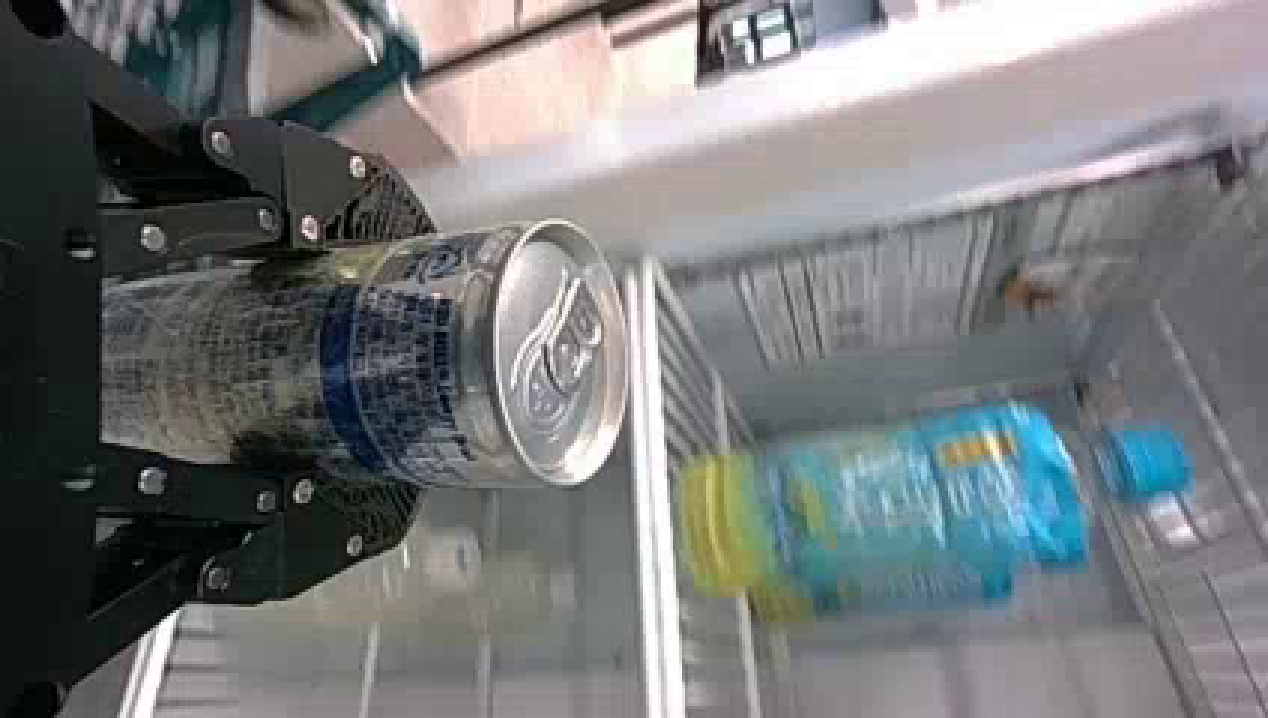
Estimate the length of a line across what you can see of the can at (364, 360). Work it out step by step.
True size ≈ 4.8 cm
Edge pixels: (364, 246), (364, 477)
Size in pixels = 477 - 246 = 231 px
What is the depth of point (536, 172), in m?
0.32
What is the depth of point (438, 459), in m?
0.12
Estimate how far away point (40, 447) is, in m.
0.07
